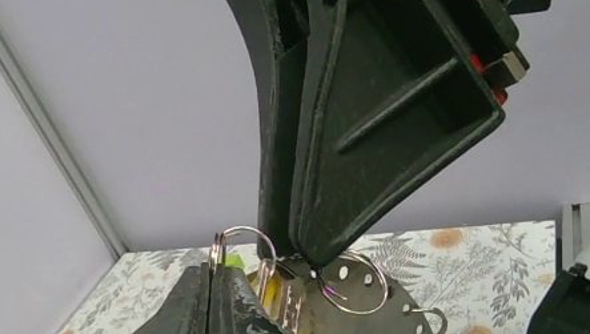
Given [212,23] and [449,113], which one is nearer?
[449,113]

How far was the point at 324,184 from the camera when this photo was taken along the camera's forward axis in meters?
0.167

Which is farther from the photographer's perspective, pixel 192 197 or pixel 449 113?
pixel 192 197

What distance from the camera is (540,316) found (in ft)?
1.378

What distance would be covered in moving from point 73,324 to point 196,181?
30.4 cm

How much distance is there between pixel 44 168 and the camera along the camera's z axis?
928 mm

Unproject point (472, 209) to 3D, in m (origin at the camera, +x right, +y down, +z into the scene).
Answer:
(0.228, 0.057, 0.778)

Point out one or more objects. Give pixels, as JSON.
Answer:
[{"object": "yellow tag", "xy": [276, 298]}]

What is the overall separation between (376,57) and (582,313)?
12.07 inches

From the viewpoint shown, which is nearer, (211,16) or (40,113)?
(211,16)

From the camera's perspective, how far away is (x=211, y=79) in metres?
0.801

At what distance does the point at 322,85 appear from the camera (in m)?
0.172

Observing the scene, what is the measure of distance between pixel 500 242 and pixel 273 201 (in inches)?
23.44

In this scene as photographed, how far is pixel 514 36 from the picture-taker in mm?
194

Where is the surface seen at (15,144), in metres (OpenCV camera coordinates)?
(-0.452, -0.037, 0.881)

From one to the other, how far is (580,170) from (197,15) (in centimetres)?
50.5

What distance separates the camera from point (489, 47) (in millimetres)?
197

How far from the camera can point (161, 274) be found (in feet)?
2.997
